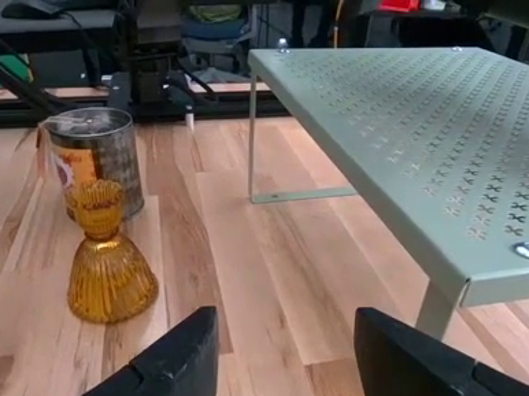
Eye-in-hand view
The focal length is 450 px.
**I need the distance from the fingertips to the ribbed amber bell-shaped holder at 114,285. Give it in meters.**
0.243

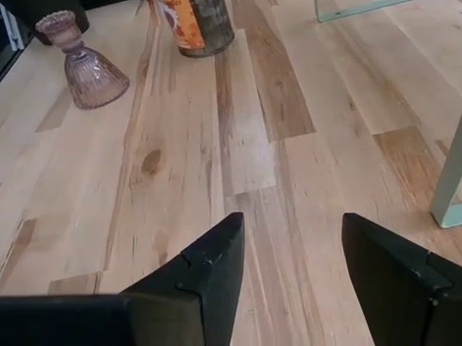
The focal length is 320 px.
**I need the distance from the fingertips to the amber ribbed holder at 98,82. Give it in meters.**
0.352

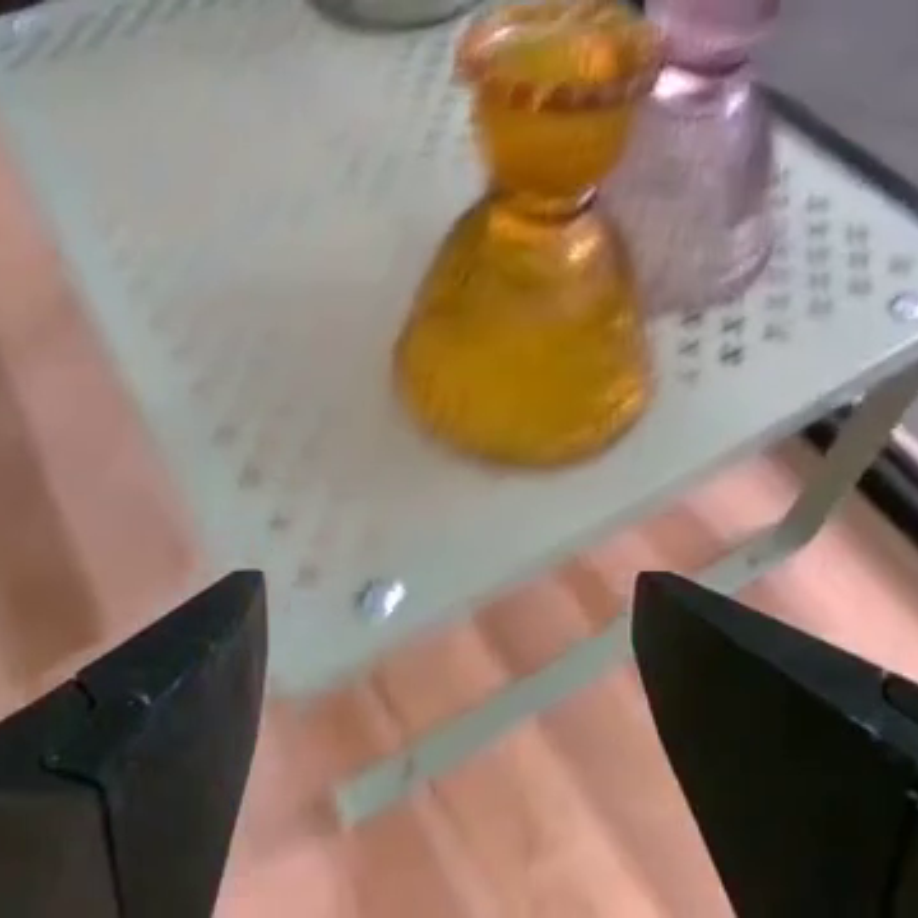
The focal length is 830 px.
**I need the distance from the fingertips to the ribbed amber bell-shaped holder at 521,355. Give it in meters.**
0.095

